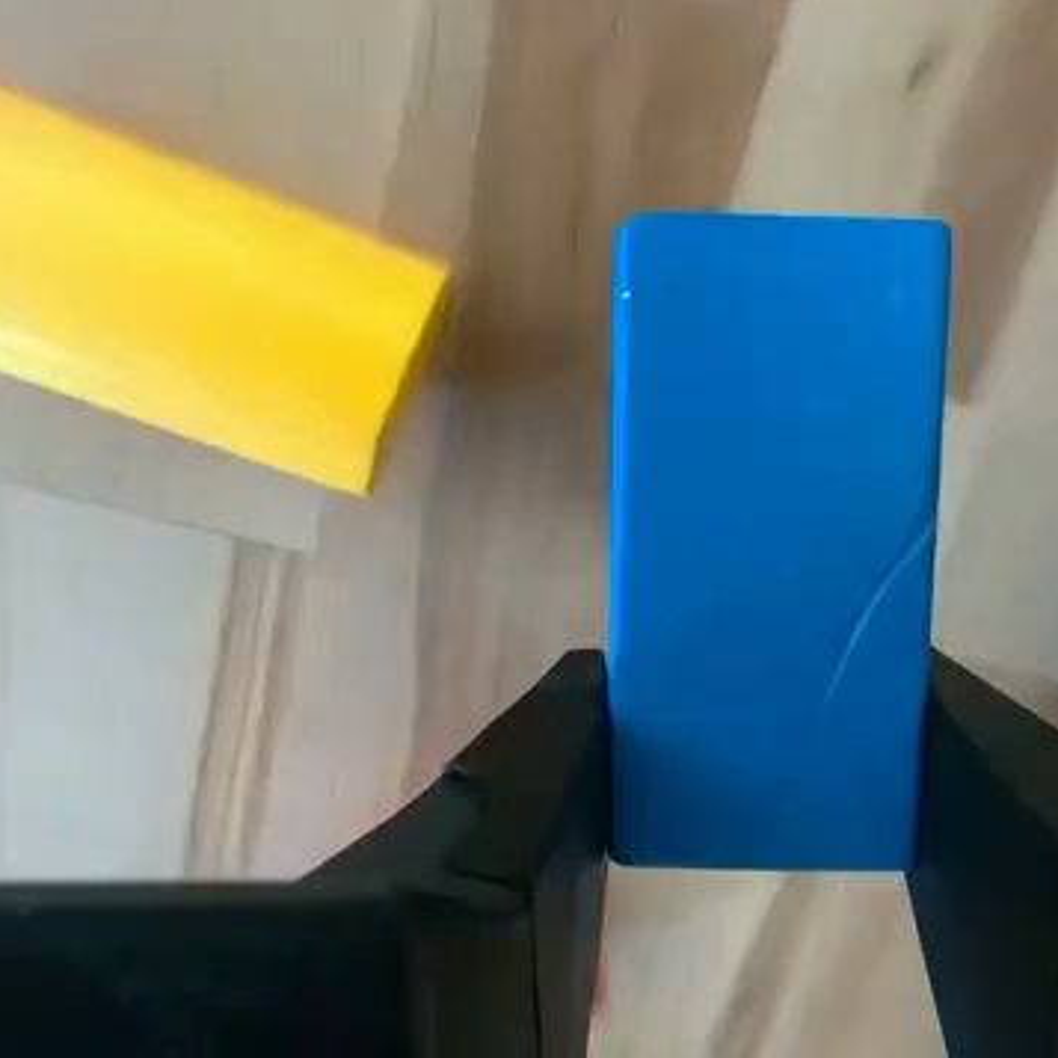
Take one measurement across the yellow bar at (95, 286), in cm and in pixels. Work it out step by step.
True size ≈ 3.0 cm
Edges: (56, 391), (149, 147)
Size in the image = √((149 − 56)² + (391 − 147)²) = 261 px
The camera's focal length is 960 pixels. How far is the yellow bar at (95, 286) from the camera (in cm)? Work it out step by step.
Depth = focal length × true size ÷ size in the image = 960 × 3.0 ÷ 261 = 11.0 cm
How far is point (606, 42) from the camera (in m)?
0.12
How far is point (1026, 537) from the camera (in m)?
0.16
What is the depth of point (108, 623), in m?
0.15
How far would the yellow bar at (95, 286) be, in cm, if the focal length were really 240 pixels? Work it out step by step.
Depth = focal length × true size ÷ size in the image = 240 × 3.0 ÷ 261 = 2.8 cm
